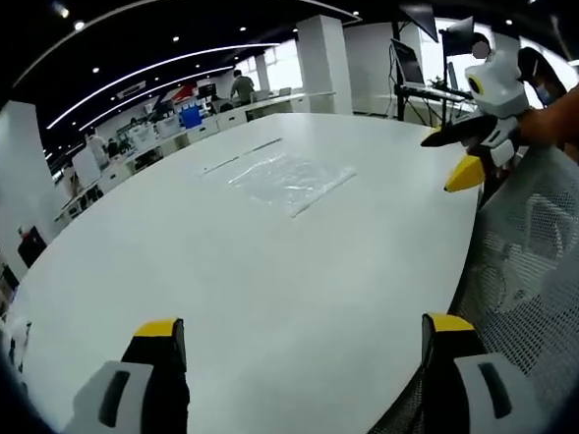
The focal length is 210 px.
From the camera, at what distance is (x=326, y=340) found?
0.491 feet

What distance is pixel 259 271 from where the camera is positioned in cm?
22.7

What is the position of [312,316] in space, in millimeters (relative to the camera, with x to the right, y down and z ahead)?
(19, 89, 171)

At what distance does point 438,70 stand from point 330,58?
235.8 cm

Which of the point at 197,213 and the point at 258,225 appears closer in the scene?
the point at 258,225

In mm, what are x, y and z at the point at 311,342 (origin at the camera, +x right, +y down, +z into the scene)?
(17, 105, 151)

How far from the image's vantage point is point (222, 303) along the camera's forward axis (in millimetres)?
197

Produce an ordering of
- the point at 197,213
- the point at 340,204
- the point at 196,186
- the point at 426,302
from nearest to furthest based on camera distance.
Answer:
the point at 426,302 → the point at 340,204 → the point at 197,213 → the point at 196,186

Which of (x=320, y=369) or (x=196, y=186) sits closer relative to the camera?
(x=320, y=369)

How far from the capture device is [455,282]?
0.156m

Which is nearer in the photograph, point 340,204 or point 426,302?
point 426,302

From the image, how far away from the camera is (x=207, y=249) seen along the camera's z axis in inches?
10.74

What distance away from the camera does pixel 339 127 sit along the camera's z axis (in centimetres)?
71.2

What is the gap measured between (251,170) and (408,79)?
85.3 cm

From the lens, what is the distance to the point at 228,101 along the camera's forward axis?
346.7 cm

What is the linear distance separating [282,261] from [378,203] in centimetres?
16.6

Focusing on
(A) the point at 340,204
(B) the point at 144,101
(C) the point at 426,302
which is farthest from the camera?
(B) the point at 144,101

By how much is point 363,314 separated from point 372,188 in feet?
0.743

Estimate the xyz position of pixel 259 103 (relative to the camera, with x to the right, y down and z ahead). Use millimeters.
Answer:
(-548, -1963, 3200)

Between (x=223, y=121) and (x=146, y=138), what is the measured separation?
0.980 meters

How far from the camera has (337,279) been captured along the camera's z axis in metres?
0.199

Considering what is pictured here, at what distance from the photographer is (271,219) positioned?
30.3 cm

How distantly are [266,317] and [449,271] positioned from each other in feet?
0.645
